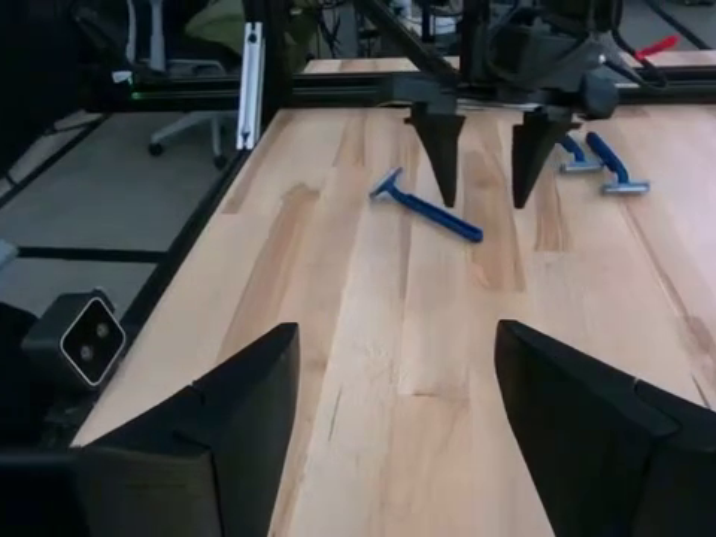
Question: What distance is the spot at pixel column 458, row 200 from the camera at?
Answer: I'd estimate 442mm.

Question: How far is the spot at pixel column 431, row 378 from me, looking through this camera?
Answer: It's roughly 300mm from the lens.

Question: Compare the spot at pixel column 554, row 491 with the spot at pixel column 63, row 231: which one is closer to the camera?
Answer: the spot at pixel column 554, row 491

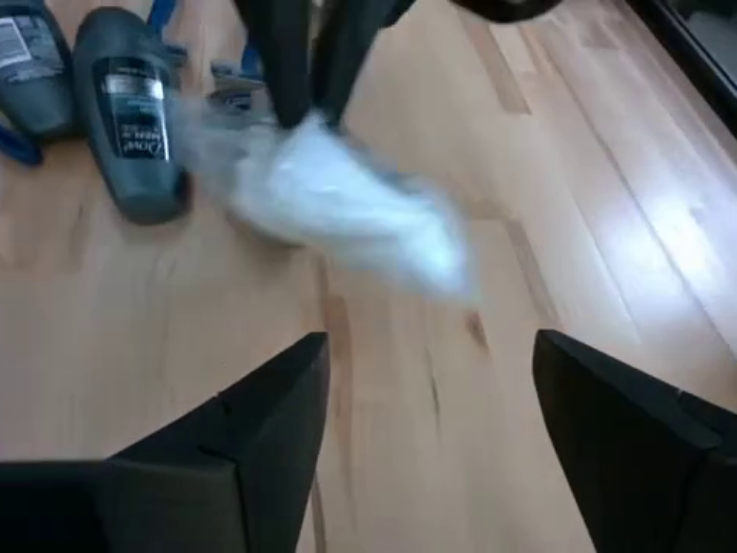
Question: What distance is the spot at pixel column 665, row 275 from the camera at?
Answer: I'd estimate 282mm.

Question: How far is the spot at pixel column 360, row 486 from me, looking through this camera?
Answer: It's roughly 187mm from the lens.

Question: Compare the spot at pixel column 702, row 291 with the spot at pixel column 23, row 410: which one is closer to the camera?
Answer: the spot at pixel column 23, row 410

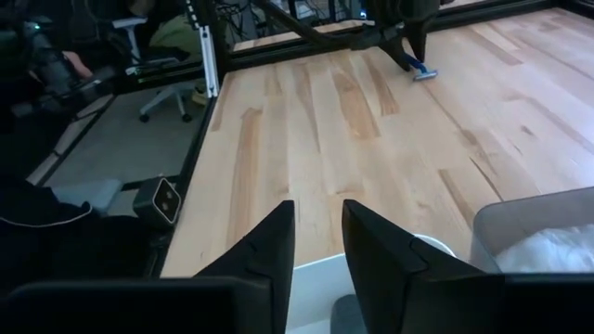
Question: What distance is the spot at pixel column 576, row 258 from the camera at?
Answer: I'd estimate 186mm.

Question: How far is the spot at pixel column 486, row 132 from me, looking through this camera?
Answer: It's roughly 386mm from the lens.

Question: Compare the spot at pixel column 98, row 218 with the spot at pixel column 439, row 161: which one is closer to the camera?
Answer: the spot at pixel column 439, row 161

